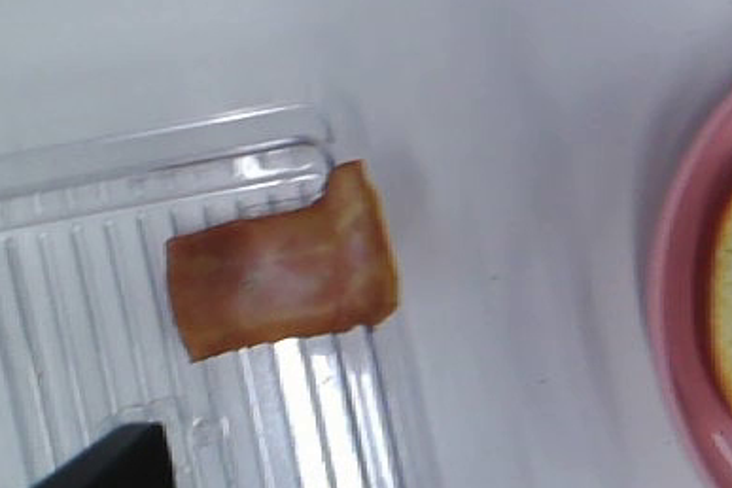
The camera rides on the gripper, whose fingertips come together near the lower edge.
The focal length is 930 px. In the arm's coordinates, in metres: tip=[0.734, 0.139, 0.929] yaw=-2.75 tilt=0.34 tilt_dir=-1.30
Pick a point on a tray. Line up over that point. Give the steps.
Tray: pixel (19, 261)
Spot straight below the gripper: (439, 316)
Gap right in the picture: about -0.141 m
Gap up in the picture: about 0.017 m
Picture right, in the arm's axes = (cos(yaw), sin(yaw)) = (cos(-2.75), sin(-2.75)) = (-0.924, -0.382)
Picture up, in the arm's axes = (-sin(yaw), cos(yaw)) = (0.382, -0.924)
Move = gap right * picture right + gap up * picture up = -0.141 * (-0.924, -0.382) + 0.017 * (0.382, -0.924) = (0.137, 0.038) m
Goal = tip + move = (0.734, 0.139) + (0.137, 0.038) = (0.871, 0.177) m
Length of the move = sqrt(0.137^2 + 0.038^2) = 0.142 m
Lined up before moving (within 0.02 m)? 0.142 >= 0.02, so no
